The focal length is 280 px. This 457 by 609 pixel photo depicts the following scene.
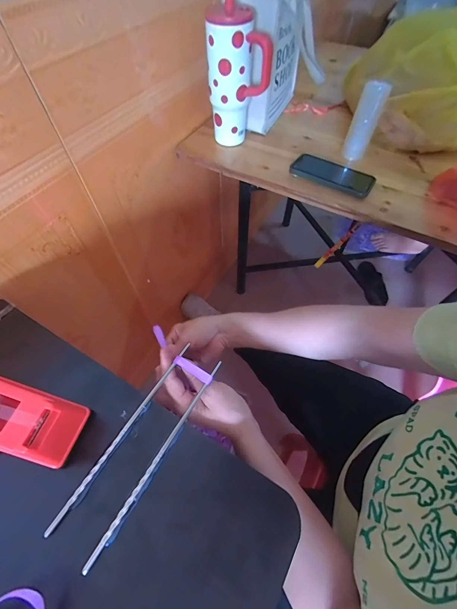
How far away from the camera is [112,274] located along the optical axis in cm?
65.3

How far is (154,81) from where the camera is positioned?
586mm

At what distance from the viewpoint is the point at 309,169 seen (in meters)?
0.560

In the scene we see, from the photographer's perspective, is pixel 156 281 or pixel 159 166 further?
pixel 156 281

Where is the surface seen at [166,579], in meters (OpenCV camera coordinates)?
(-0.054, 0.240, 0.242)

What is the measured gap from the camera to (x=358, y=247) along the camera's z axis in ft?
4.880

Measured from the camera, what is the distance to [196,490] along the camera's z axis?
27.2 centimetres

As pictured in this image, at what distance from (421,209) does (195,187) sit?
641mm

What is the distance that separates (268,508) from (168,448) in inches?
4.54

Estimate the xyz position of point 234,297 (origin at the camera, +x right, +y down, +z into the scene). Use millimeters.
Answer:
(33, -35, 1463)

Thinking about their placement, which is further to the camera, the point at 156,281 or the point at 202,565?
the point at 156,281

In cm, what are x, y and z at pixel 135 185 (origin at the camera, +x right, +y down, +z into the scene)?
(-20.3, -26.0, 60.4)

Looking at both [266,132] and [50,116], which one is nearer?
[50,116]

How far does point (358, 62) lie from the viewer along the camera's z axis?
0.664 meters

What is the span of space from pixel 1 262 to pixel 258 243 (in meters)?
1.199

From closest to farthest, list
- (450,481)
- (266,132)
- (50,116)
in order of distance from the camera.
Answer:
(450,481)
(50,116)
(266,132)

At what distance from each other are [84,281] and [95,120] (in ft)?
0.988

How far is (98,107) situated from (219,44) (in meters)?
0.242

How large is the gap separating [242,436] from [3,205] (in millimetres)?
459

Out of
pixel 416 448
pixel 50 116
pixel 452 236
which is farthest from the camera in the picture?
pixel 452 236

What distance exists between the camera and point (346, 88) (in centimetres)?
72.8

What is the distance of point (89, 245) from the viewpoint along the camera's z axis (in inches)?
22.01

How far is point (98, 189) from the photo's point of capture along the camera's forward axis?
20.59 inches
